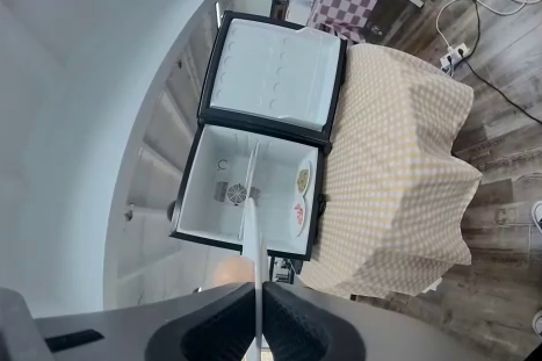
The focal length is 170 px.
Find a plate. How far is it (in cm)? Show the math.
Position in the image: (298, 214)
Opposite edges: (297, 195), (297, 235)
Size in the image = 235 − 195 = 40 px
Real size ≈ 15.3 cm
Distance = focal length × real size / size in the image = 170 × 15.3 / 40 = 65.0 cm
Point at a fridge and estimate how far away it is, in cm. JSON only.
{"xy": [275, 73], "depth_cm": 50.4}
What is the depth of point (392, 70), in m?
0.289
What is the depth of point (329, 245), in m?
0.525
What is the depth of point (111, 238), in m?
1.281
